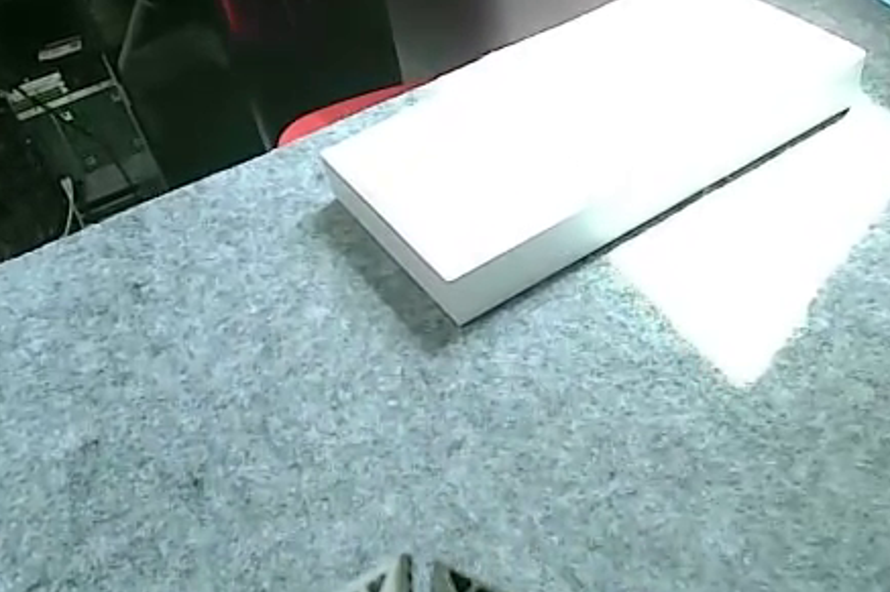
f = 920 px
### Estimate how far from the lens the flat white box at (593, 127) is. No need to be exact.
35 centimetres

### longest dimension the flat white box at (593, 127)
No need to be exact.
19 centimetres

